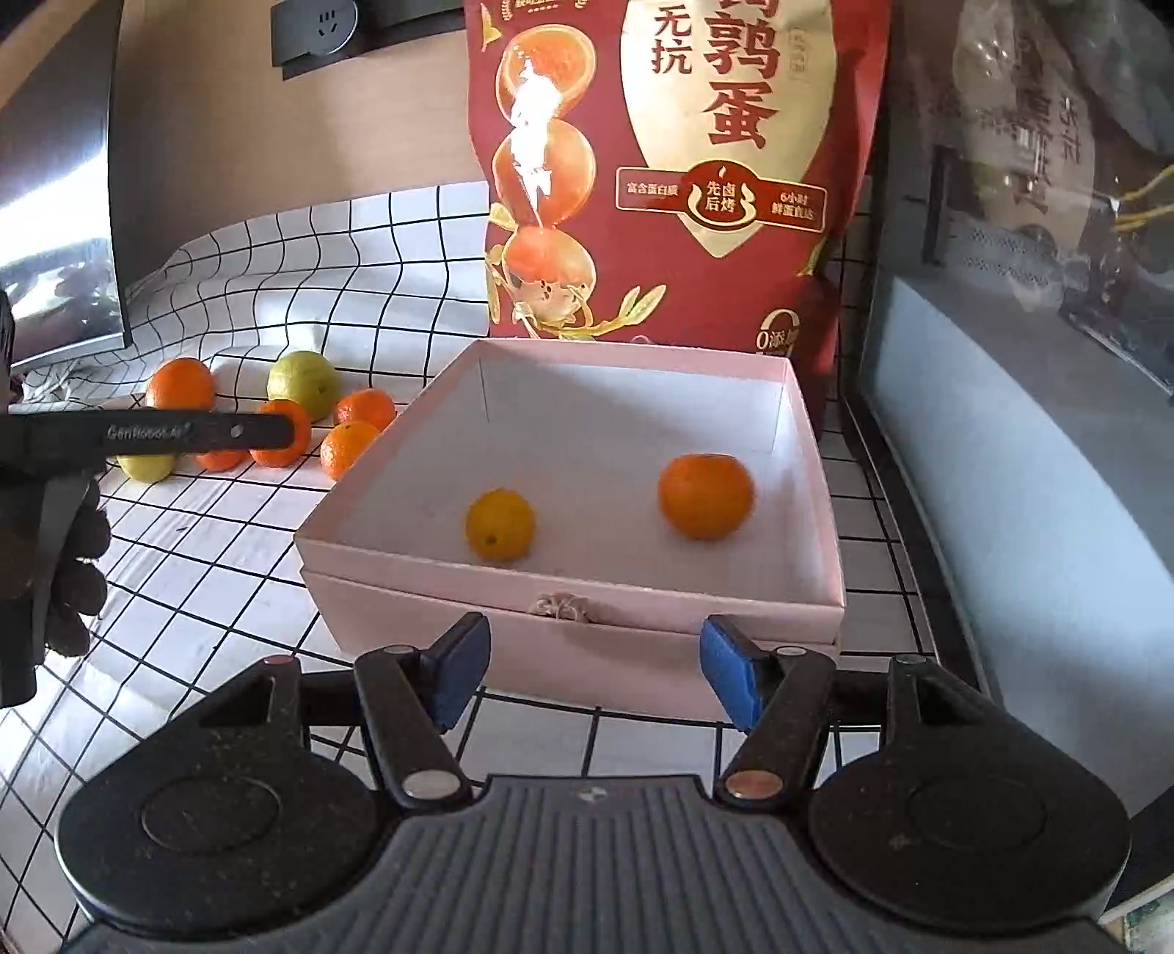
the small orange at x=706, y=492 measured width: 2 inches
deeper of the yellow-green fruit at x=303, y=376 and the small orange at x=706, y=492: the yellow-green fruit
